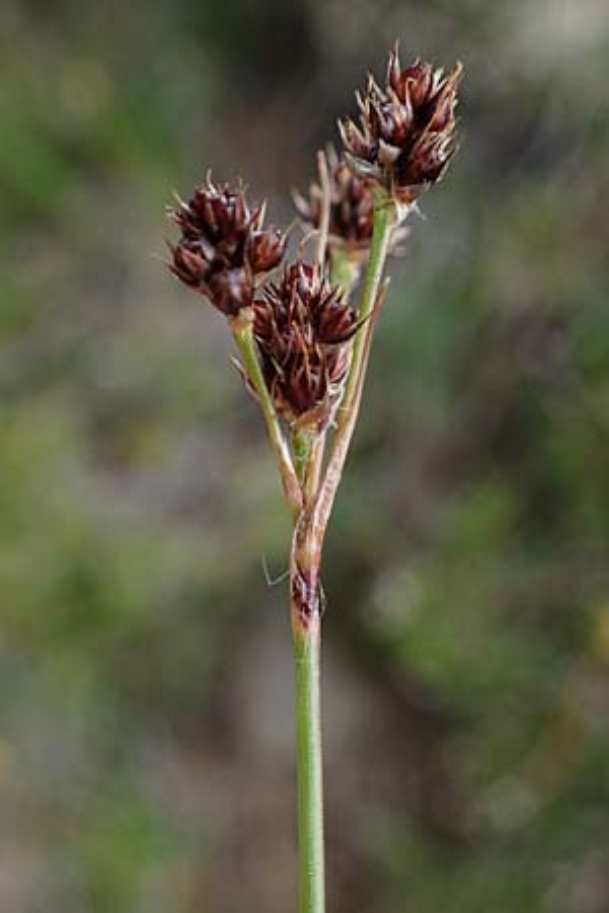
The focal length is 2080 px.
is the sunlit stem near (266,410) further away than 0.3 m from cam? no
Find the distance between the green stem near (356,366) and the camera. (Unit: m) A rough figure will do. 0.11
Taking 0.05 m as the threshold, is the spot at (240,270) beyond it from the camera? yes
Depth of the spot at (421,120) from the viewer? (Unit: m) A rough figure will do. 0.12
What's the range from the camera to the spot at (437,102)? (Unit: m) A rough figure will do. 0.12
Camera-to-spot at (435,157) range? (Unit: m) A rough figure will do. 0.12
